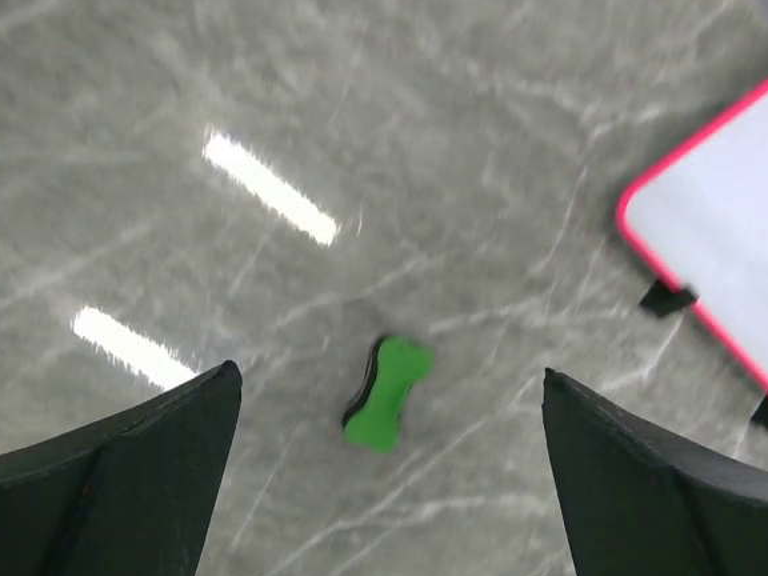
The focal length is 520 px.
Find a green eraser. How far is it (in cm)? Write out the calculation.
Pixel: (400, 362)
Edge pixels: (360, 445), (409, 341)
Size in the image = √((409 - 360)² + (445 - 341)²) = 115 px
True size ≈ 7.3 cm
Depth = focal length · true size / size in the image = 520 · 7.3 / 115 = 33.0 cm
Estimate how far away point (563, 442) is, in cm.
12.9
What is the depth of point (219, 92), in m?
0.307
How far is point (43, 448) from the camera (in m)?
0.087
